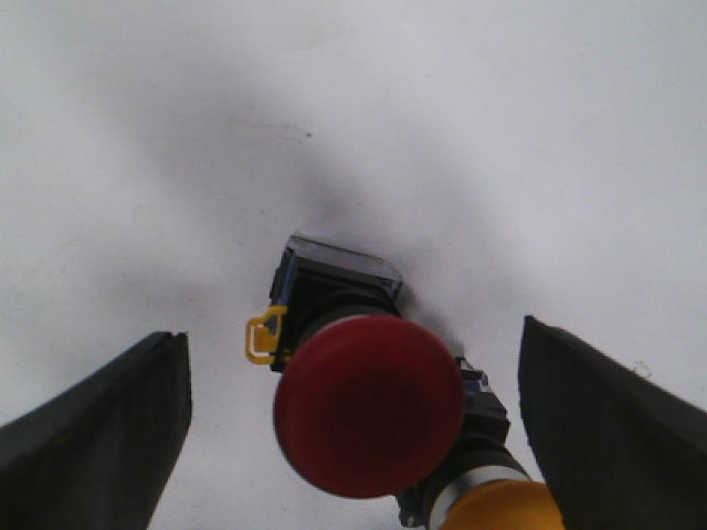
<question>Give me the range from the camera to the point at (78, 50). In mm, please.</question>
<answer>Estimated at 149 millimetres.</answer>
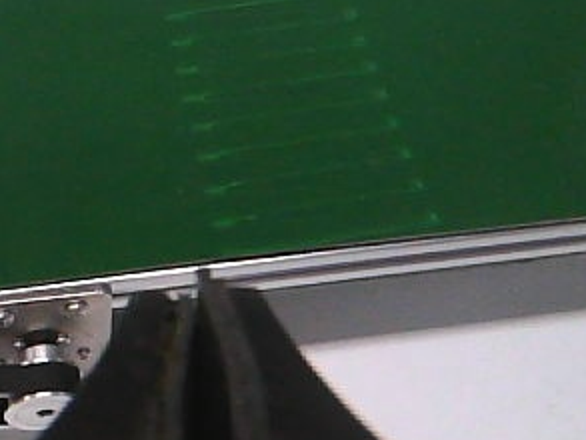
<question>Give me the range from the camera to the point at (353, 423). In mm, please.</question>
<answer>Estimated at 89 millimetres.</answer>
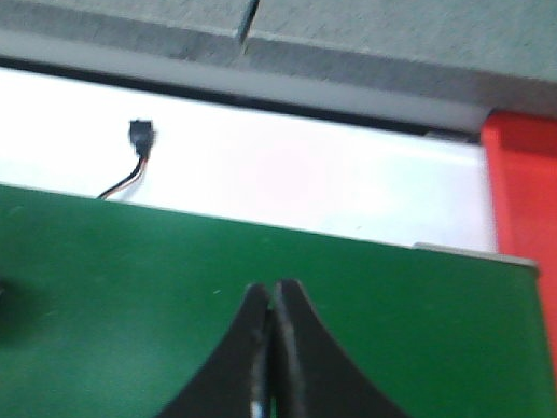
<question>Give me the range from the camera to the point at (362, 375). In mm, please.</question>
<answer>Estimated at 79 millimetres.</answer>
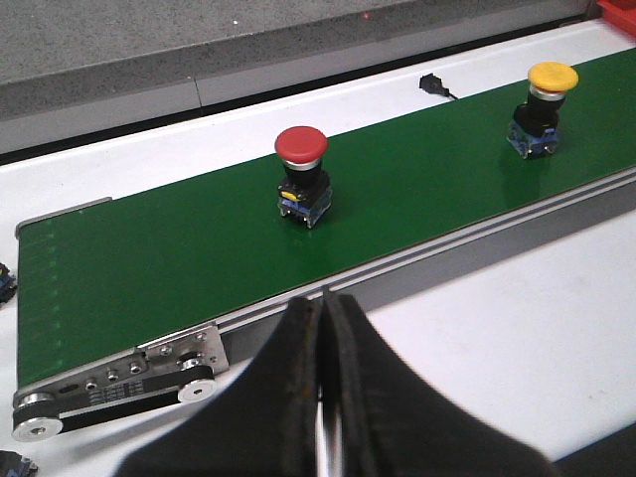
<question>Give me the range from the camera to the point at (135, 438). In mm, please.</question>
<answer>Estimated at 354 millimetres.</answer>
